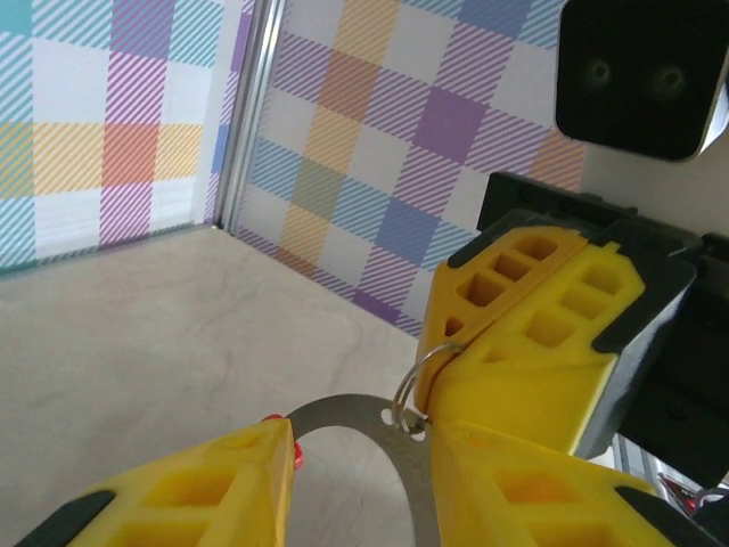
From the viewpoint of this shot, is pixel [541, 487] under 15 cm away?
Yes
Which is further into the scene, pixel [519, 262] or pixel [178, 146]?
Pixel [178, 146]
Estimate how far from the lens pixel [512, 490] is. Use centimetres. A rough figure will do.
Around 7 cm
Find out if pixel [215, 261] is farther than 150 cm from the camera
No
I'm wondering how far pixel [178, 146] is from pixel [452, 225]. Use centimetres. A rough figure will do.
Around 45 cm
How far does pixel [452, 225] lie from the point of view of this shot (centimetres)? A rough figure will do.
Around 70 cm
